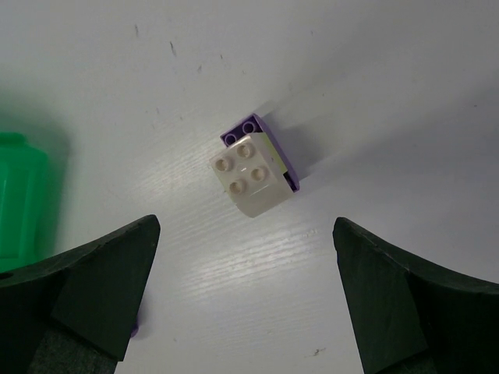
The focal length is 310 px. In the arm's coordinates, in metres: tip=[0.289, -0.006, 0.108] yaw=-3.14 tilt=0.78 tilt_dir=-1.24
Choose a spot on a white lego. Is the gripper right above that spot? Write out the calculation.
White lego: at (248, 167)
Spot straight below the gripper: (268, 205)
Gap right in the image ≈ -0.011 m
Gap up in the image ≈ 0.024 m
Image right, in the arm's axes = (cos(yaw), sin(yaw)) = (cos(-3.14), sin(-3.14)) = (-1.000, -0.002)
Image up, in the arm's axes = (-sin(yaw), cos(yaw)) = (0.002, -1.000)
Move = gap right · image right + gap up · image up = -0.011 · (-1.000, -0.002) + 0.024 · (0.002, -1.000) = (0.011, -0.024) m
New position = tip + move = (0.289, -0.006) + (0.011, -0.024) = (0.300, -0.030) m
Distance to move = √(0.011² + (-0.024)²) = 0.026 m
Lined up (within 0.02 m)? 0.026 ≥ 0.02, so no
